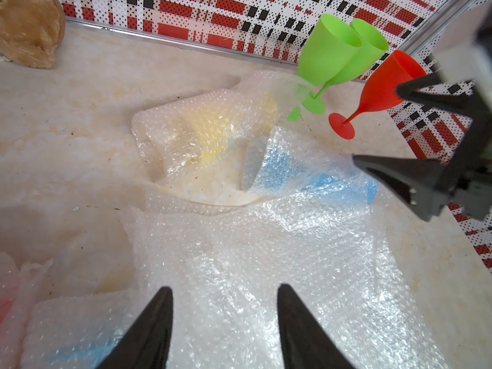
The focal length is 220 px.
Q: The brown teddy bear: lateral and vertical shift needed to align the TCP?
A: Left: 0.258 metres / up: 0.126 metres.
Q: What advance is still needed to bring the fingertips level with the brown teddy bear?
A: 0.254 metres.
